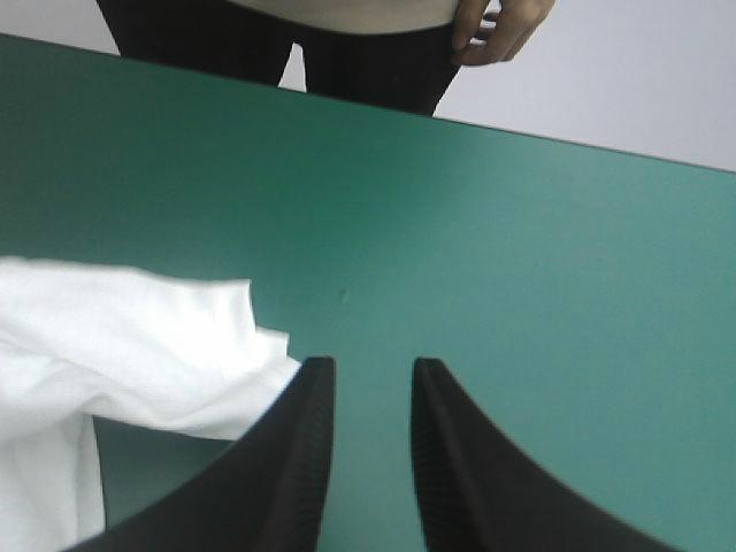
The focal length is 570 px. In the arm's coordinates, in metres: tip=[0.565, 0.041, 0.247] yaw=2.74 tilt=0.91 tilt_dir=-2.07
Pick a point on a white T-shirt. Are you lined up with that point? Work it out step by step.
White T-shirt: at (334, 20)
Going straight down, the gripper lands at: (317, 501)
Offset right in the picture ≈ -0.009 m (as if seen from straight overhead; perspective puts the point's pixel right of the landing spot)
Offset up in the picture ≈ 0.368 m
Picture right, in the arm's axes = (cos(yaw), sin(yaw)) = (cos(2.74), sin(2.74)) = (-0.920, 0.391)
Picture up, in the arm's axes = (-sin(yaw), cos(yaw)) = (-0.391, -0.920)
Move = offset right × picture right + offset up × picture up = -0.009 × (-0.920, 0.391) + 0.368 × (-0.391, -0.920) = (-0.136, -0.342) m
Target = tip + move = (0.565, 0.041) + (-0.136, -0.342) = (0.429, -0.301) m
Distance to move = √((-0.136)² + (-0.342)²) = 0.368 m
Lined up (within 0.02 m)? 0.368 ≥ 0.02, so no
